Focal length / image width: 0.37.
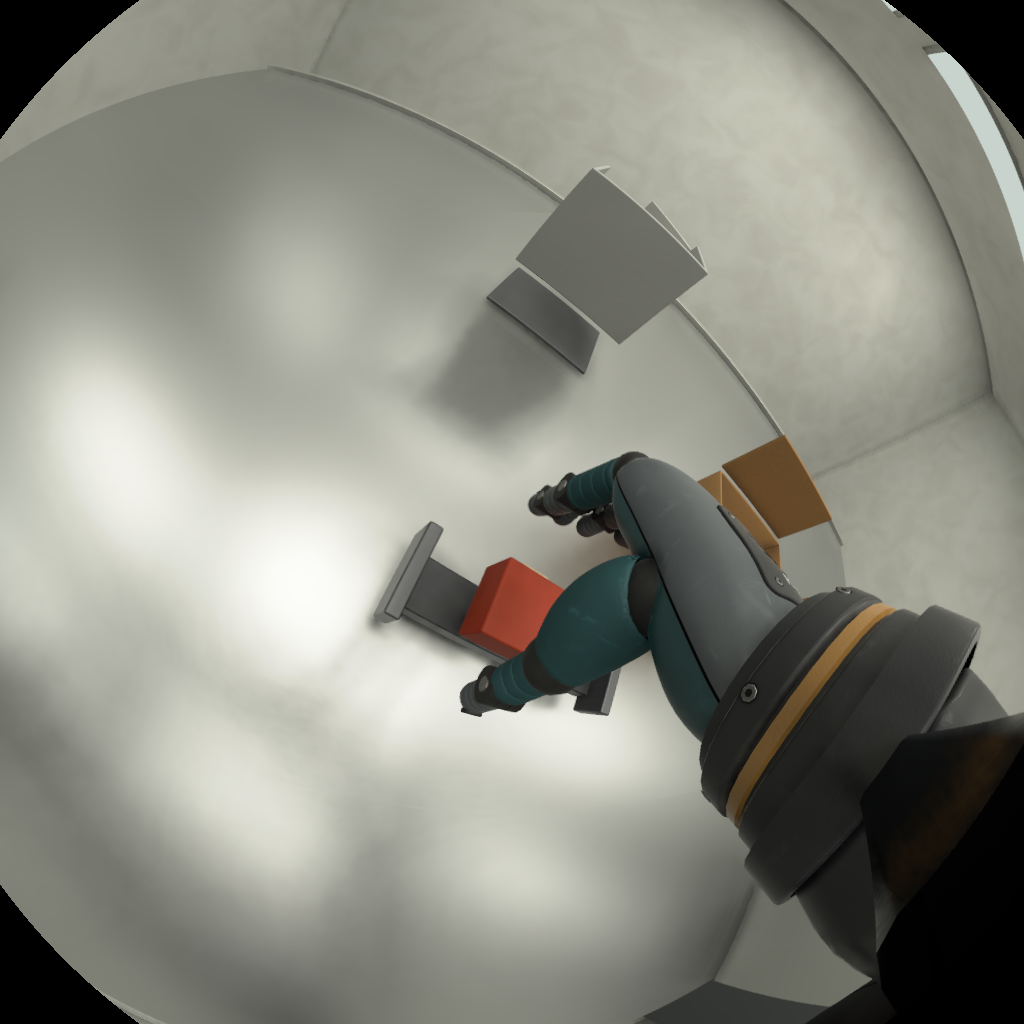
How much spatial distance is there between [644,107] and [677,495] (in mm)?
3734

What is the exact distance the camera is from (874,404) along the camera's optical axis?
2.788m

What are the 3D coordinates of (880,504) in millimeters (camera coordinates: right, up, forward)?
(4135, 84, 2863)

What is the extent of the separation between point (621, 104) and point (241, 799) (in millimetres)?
3966

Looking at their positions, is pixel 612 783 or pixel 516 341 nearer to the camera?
pixel 612 783

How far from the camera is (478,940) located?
0.193 metres

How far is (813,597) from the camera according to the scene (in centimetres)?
6.1

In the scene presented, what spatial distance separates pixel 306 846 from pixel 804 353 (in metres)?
4.529

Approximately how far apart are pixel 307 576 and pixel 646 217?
48.7cm

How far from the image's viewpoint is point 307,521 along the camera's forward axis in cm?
27.0

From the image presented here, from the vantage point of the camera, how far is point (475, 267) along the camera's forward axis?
1.627 feet

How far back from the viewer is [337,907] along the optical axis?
0.160 m

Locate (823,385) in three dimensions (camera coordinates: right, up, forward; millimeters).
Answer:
(3361, 1365, 2995)

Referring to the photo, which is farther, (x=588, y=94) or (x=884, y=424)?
(x=884, y=424)

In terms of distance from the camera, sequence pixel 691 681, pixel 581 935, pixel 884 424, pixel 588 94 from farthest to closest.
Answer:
pixel 884 424, pixel 588 94, pixel 581 935, pixel 691 681

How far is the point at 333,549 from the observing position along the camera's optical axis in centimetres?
27.5

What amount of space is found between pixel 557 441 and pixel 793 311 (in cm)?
386.3

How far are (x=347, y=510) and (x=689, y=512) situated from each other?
0.876 ft

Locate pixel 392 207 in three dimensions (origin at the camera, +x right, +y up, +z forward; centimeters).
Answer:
(-19.1, 48.6, 45.2)

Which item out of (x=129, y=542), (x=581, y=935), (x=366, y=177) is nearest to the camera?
(x=129, y=542)

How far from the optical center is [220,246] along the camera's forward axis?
0.279 m

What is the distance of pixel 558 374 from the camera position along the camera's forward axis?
1.646 feet

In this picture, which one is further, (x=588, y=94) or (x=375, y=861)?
(x=588, y=94)
